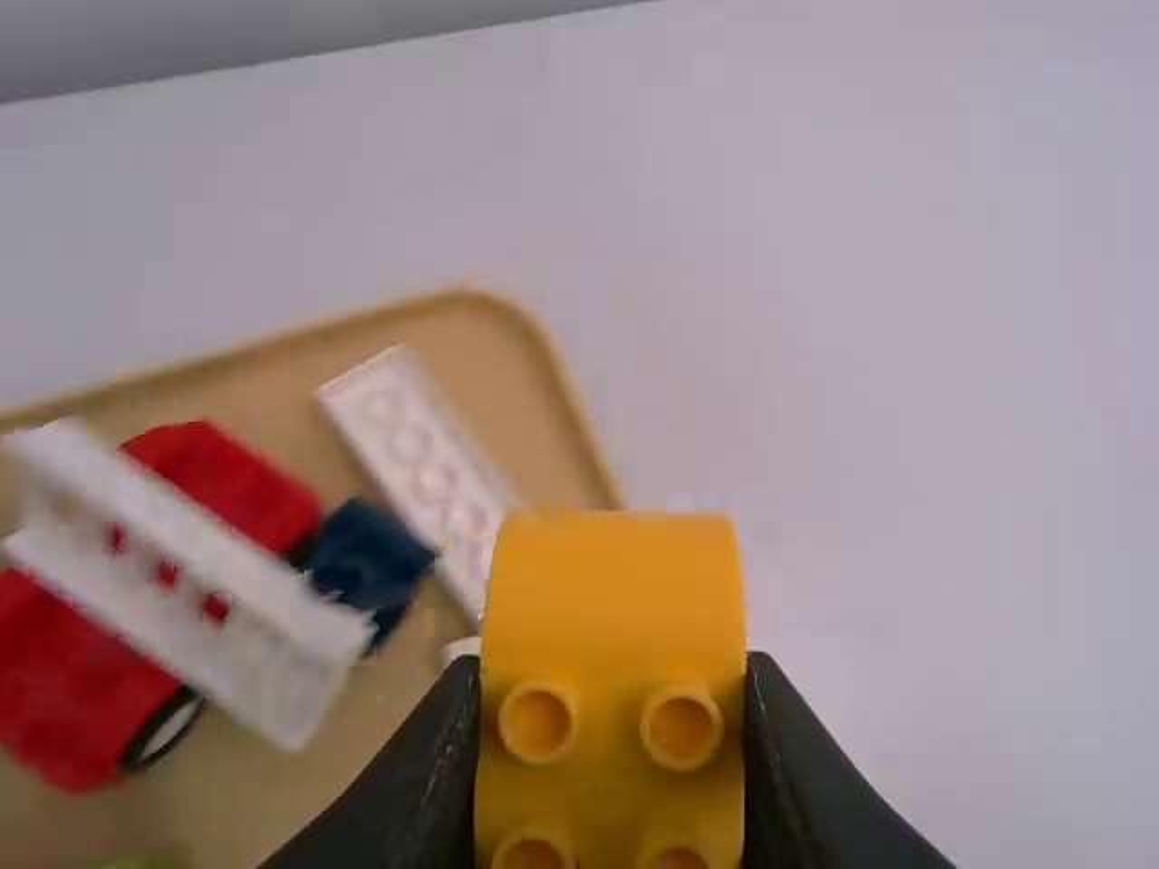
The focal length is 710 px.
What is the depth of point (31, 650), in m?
0.181
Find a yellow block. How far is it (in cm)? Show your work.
Pixel: (613, 625)
Edge pixels: (482, 689), (741, 693)
Size in the image = √((741 - 482)² + (693 - 689)²) = 259 px
True size ≈ 3.1 cm
Distance from the camera = focal length · true size / size in the image = 710 · 3.1 / 259 = 8.5 cm
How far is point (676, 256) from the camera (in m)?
0.294
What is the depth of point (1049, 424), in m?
0.300
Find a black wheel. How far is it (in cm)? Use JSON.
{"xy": [174, 719], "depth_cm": 19.0}
